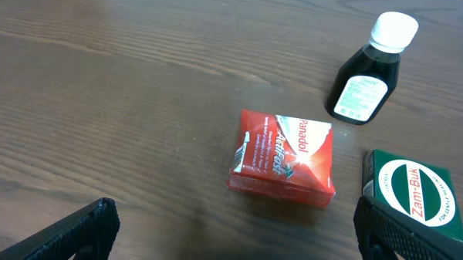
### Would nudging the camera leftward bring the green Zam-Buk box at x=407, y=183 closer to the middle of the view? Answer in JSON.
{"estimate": "no"}

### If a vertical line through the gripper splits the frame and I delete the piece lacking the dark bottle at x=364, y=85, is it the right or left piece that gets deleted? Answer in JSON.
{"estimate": "left"}

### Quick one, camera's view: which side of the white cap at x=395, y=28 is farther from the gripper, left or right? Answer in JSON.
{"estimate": "right"}

